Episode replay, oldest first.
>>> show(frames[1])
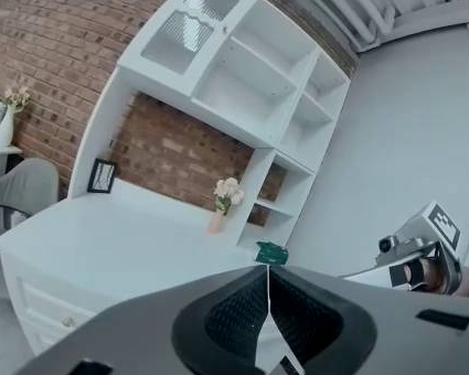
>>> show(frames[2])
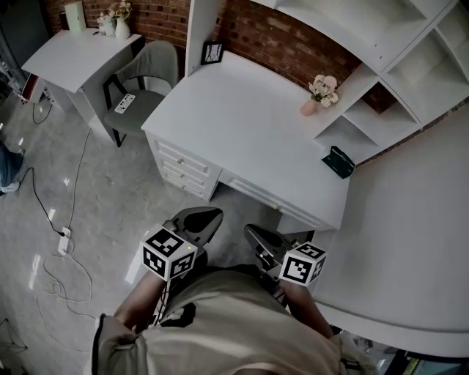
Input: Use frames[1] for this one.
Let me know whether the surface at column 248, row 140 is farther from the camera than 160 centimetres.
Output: No
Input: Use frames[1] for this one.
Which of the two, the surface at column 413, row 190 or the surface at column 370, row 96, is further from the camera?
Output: surface at column 370, row 96
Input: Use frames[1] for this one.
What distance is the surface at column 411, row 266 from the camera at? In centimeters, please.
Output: 9.5
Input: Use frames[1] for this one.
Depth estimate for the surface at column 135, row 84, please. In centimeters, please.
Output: 64.3
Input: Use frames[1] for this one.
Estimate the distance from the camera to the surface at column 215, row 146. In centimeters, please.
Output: 94.7
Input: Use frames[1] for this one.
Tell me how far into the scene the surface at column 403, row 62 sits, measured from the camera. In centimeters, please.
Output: 67.0
